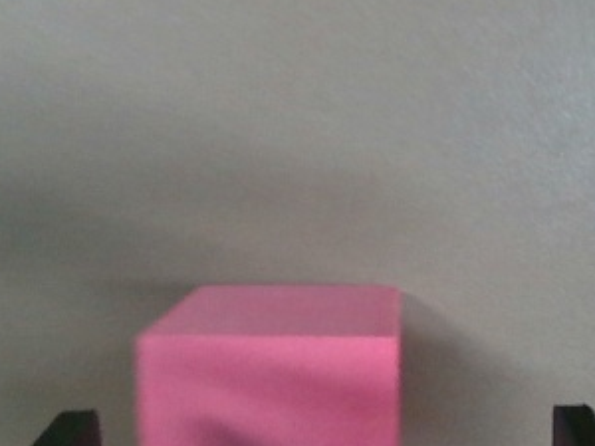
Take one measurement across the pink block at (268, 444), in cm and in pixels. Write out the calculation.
Actual size ≈ 5.7 cm
Edges: (139, 444), (397, 444)
Size in the image = 397 − 139 = 258 px
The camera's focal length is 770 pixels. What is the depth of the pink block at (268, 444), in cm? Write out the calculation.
Depth = focal length × actual size ÷ size in the image = 770 × 5.7 ÷ 258 = 17.0 cm
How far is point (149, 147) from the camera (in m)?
0.23
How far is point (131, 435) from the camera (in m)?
0.23
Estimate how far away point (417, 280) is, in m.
0.23
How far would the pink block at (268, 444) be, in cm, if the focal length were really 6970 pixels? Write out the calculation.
Depth = focal length × actual size ÷ size in the image = 6970 × 5.7 ÷ 258 = 154.0 cm
